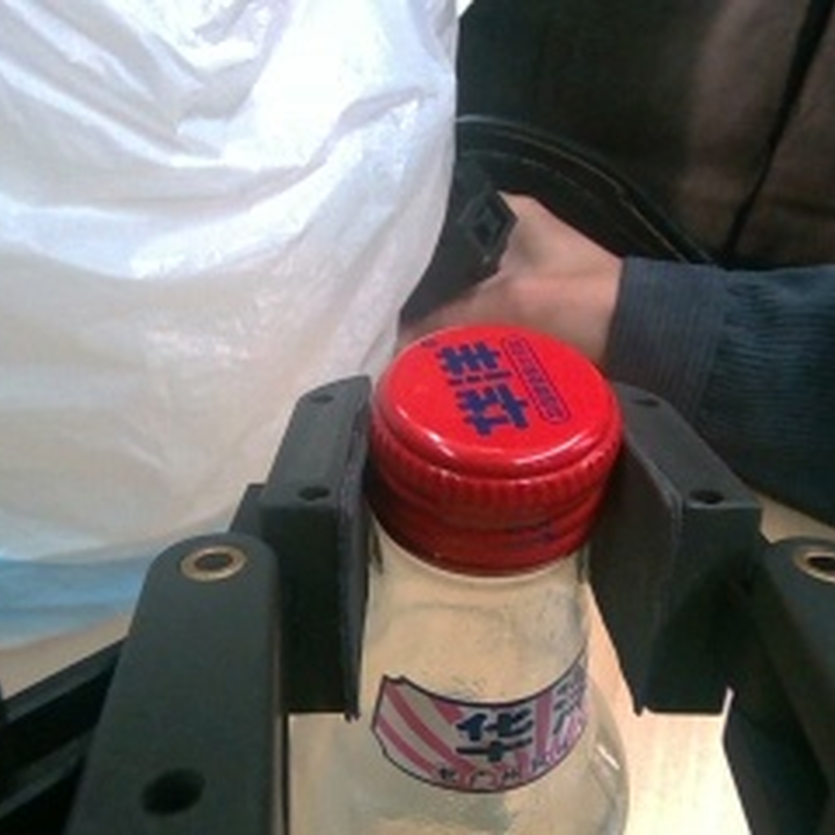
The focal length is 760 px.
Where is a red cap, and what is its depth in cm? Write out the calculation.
Location: (495, 419)
Opposite edges: (373, 429), (606, 468)
Span in the image = √((606 - 373)² + (468 - 429)²) = 236 px
True span ≈ 2.7 cm
Distance = focal length × true span / span in the image = 760 × 2.7 / 236 = 8.7 cm
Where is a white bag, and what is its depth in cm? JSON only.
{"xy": [57, 220], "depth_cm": 12.1}
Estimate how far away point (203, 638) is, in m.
0.063
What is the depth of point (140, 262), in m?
0.133
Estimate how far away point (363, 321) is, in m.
0.198
